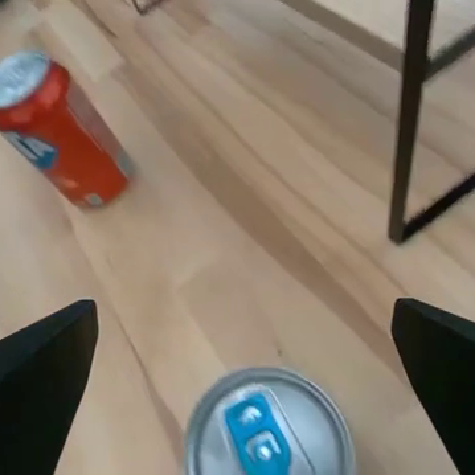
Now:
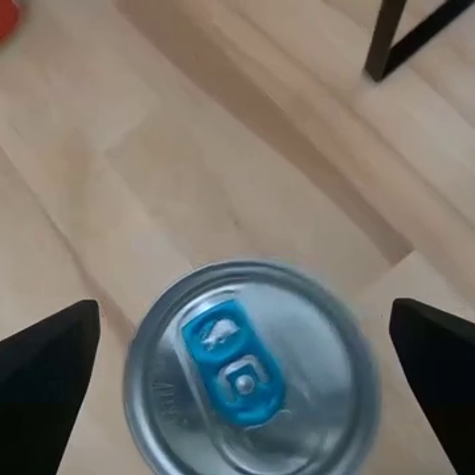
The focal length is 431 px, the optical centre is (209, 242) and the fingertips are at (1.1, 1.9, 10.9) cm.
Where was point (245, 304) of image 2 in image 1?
[269, 398]
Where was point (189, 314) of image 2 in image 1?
[231, 401]
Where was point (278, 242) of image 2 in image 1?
[313, 371]
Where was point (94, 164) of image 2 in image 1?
[168, 297]
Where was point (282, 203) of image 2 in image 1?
[319, 339]
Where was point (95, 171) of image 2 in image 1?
[168, 302]
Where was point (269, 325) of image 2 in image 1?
[284, 414]
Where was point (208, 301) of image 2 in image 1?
[244, 393]
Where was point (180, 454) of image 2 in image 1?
out of view
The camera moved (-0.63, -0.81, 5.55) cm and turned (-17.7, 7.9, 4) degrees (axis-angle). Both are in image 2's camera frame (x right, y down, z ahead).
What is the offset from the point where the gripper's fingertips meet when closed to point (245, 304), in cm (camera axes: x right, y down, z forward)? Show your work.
In image 1: (269, 398)
Lens distortion: small
Without the rotation = (269, 398) rotated by (17.7, -7.9, -4) degrees = (213, 255)
Shift in y = 255 − 304 = -49 px
Pixels from centre = 255 − 242 = 13 px
Depth = (focal length × move down − pixels from centre × move ahead) / shift = (431 × (-0.81) − 13 × 5.55) / (-49) = (-349.11 − 72.15) / (-49) = -421.26 / (-49) = 8.6 cm
Right of the camera = (x − centre x) × depth / focal length = (245 − 209) × 8.6 / 431 = 0.7 cm
Down from the camera = (y − centre y) × depth / focal length = (304 − 242) × 8.6 / 431 = 1.2 cm
Offset = (right, down, depth) − fingertips = (0.7, 1.2, 8.6) − (1.1, 1.9, 10.9) = (-0.4, -0.7, -2.3) cm
Would closing now pinch that exact spot? maybe
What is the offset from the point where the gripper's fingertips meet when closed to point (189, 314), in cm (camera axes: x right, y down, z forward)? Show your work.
In image 1: (231, 401)
Lens distortion: small
Without the rotation = (231, 401) rotated by (17.7, -7.9, -4) degrees = (177, 261)
Shift in y = 261 − 314 = -53 px
Pixels from centre = 261 − 242 = 19 px
Depth = (focal length × move down − pixels from centre × move ahead) / shift = (431 × (-0.81) − 19 × 5.55) / (-53) = (-349.11 − 105.45) / (-53) = -454.56 / (-53) = 8.6 cm
Right of the camera = (x − centre x) × depth / focal length = (189 − 209) × 8.6 / 431 = -0.4 cm
Down from the camera = (y − centre y) × depth / focal length = (314 − 242) × 8.6 / 431 = 1.4 cm
Offset = (right, down, depth) − fingertips = (-0.4, 1.4, 8.6) − (1.1, 1.9, 10.9) = (-1.5, -0.5, -2.3) cm
Would closing now pinch that exact spot? maybe
